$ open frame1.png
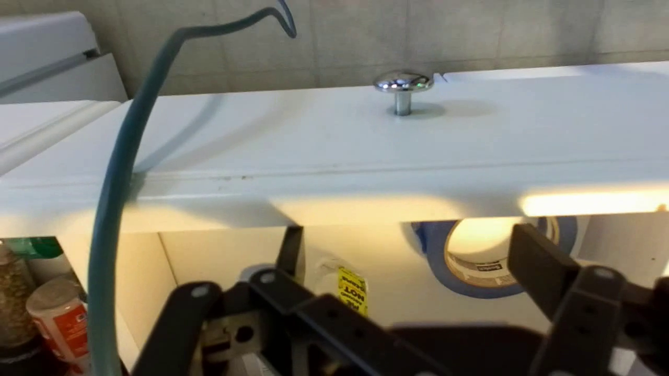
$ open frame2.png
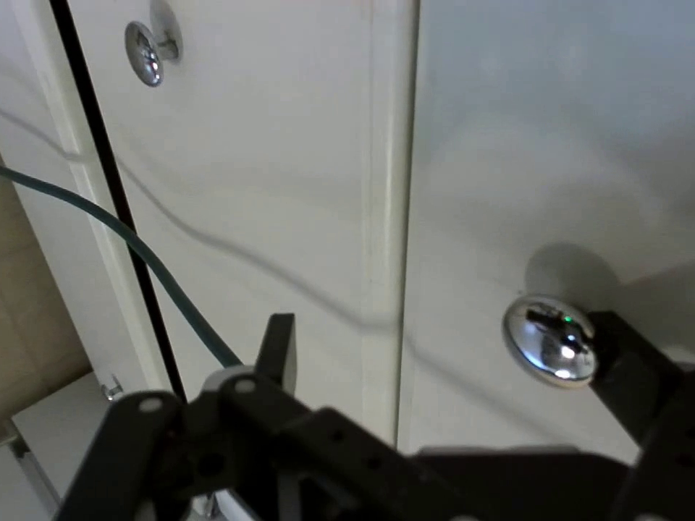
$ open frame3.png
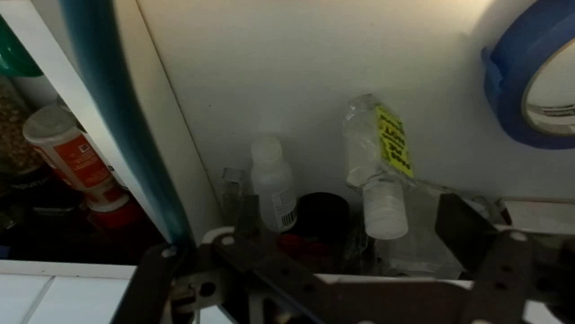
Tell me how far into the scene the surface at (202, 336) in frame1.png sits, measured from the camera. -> 9.2 cm
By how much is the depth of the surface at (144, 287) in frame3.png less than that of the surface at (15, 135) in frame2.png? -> 41.6 cm
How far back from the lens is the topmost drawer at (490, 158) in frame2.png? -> 17.1 cm
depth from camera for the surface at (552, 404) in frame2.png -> 19.6 cm
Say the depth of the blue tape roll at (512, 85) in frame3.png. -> 18.4 cm
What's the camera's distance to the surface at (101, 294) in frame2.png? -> 53.4 cm
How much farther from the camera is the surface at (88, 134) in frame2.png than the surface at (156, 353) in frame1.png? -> 30.9 cm
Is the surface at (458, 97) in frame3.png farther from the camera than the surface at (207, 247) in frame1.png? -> no
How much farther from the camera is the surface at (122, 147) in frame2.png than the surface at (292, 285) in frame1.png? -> 25.8 cm
